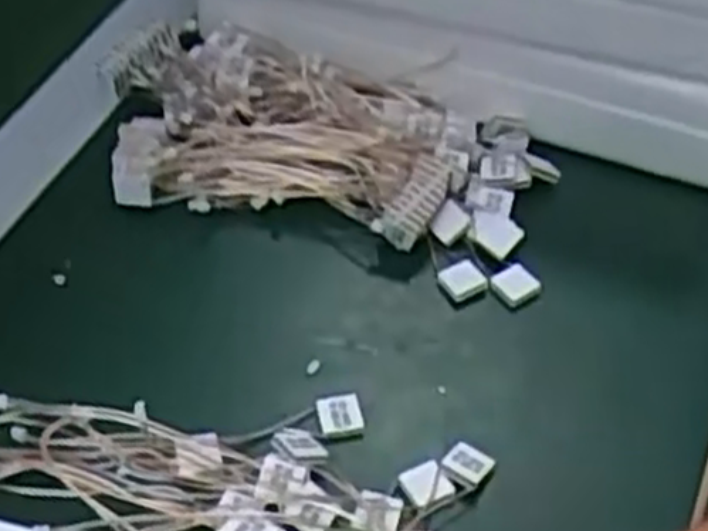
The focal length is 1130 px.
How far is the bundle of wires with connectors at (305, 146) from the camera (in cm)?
49.1
